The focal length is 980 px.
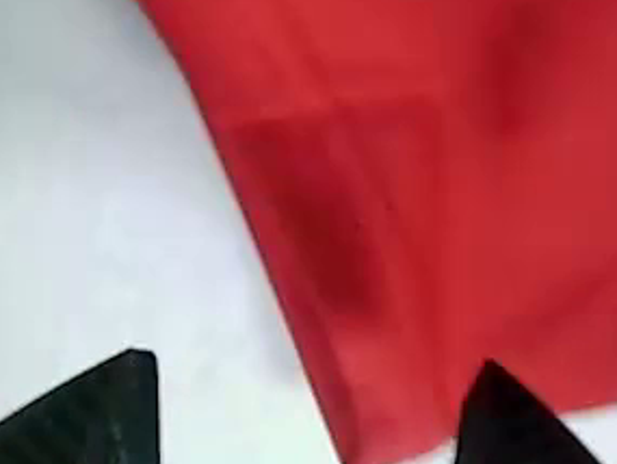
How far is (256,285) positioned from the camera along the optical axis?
16.3 cm

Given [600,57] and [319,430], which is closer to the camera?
[600,57]

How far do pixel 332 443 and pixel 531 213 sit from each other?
0.176 ft

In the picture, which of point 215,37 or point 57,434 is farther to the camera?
point 215,37

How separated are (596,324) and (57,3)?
9.9 centimetres

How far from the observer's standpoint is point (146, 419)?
4.86 inches

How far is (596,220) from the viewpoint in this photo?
155mm

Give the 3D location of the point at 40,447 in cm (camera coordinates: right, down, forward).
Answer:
(-3.0, 2.4, 10.7)

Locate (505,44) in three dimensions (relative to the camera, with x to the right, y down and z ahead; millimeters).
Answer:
(27, -26, 141)

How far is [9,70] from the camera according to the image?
14.3 cm

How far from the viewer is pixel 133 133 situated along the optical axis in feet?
0.487

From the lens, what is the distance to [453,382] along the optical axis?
16.9cm

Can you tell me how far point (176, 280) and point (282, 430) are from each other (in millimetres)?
37

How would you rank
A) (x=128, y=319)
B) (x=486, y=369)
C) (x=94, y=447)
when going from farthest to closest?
1. (x=128, y=319)
2. (x=486, y=369)
3. (x=94, y=447)

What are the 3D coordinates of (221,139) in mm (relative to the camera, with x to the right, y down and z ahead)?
(-13, -14, 149)

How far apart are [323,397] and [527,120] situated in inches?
2.26

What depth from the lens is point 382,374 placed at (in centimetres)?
16.6

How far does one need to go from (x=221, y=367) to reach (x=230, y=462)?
0.023m

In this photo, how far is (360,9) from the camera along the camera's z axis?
0.457 feet

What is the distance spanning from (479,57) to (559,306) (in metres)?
0.046

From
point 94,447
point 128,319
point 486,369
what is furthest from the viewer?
point 128,319

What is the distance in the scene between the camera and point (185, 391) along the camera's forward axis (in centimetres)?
17.5
